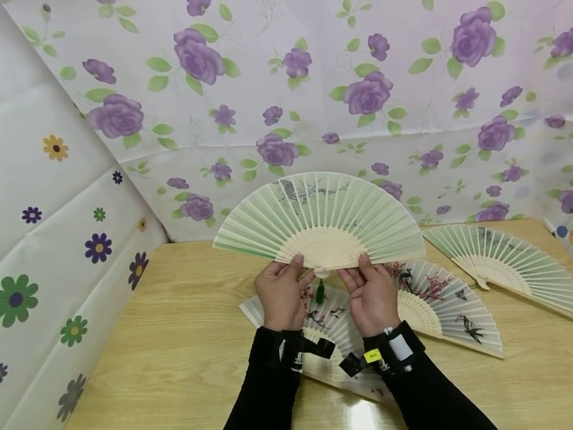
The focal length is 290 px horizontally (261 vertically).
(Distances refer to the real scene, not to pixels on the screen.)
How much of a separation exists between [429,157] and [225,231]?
0.44 metres

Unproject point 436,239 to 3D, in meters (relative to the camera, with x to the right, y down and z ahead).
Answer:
(0.368, 0.066, 0.682)

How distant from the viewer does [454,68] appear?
1.537 ft

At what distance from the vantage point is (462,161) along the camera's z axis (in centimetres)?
59.7

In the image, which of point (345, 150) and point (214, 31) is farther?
point (345, 150)

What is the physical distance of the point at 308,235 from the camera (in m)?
0.52

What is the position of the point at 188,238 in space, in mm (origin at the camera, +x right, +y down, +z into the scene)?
(-247, 67, 792)

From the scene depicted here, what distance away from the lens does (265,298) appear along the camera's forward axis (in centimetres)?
46.3

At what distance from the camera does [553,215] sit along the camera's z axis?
630 millimetres

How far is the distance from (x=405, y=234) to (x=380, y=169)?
19.3 cm

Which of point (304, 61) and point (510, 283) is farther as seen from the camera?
point (510, 283)

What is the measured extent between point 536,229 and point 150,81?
0.92 metres

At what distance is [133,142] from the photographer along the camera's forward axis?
593mm

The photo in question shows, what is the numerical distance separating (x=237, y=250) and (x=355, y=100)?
0.36 metres

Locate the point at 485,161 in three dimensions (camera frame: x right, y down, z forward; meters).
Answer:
(0.439, -0.132, 0.597)

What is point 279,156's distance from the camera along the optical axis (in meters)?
0.62

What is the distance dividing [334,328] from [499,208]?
0.53m

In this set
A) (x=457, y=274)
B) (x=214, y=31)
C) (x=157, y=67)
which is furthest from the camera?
(x=457, y=274)

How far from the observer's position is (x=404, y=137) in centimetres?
56.9

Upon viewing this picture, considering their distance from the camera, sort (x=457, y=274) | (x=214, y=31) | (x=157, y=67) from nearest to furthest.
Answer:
(x=214, y=31), (x=157, y=67), (x=457, y=274)

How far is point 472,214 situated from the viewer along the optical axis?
27.37 inches

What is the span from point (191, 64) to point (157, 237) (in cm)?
46.8

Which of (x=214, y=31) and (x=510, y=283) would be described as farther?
(x=510, y=283)
